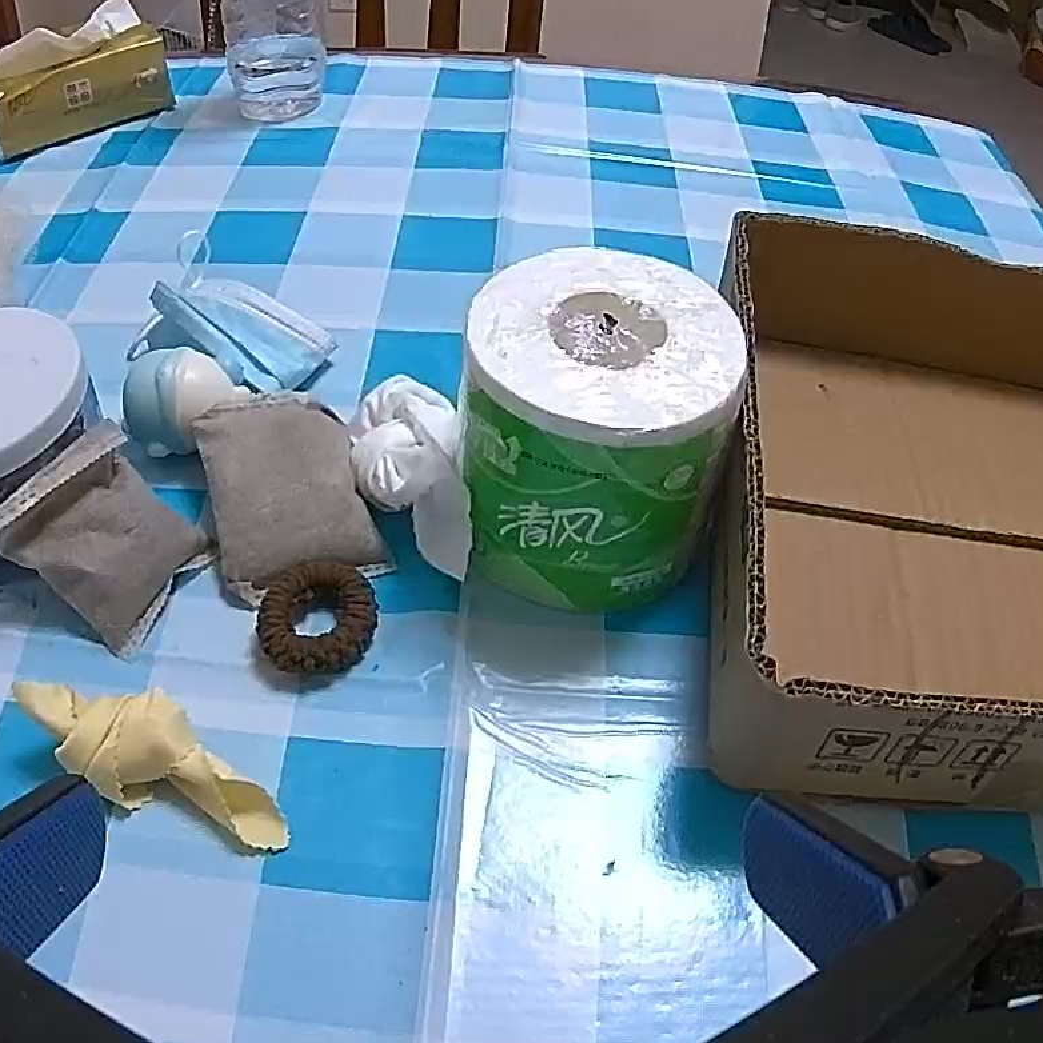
Question: When grasped by the same hand, would the brown scrunchie stick out further from the fingers than the green-wrapped toilet roll?
1) no
2) yes
Answer: 1

Question: With col = int(2 * x / width), which index would the brown scrunchie get, column 0 or column 1?
1) column 1
2) column 0
Answer: 2

Question: To slide the brown scrunchie to the horizontal centre of the photo, which way should it move, left or right?
1) left
2) right
Answer: 2

Question: Does the cardboard box at (1006,570) appear somewhere other than left of the photo's centre?
1) no
2) yes
Answer: 2

Question: If held right in front of the wrist camera, which would block more of the view, the brown scrunchie or the green-wrapped toilet roll?
1) the brown scrunchie
2) the green-wrapped toilet roll
Answer: 2

Question: If you pan a magnifier downward starting at the photo's top edge, which of the green-wrapped toilet roll or the brown scrunchie does it pass over first?
1) the brown scrunchie
2) the green-wrapped toilet roll
Answer: 2

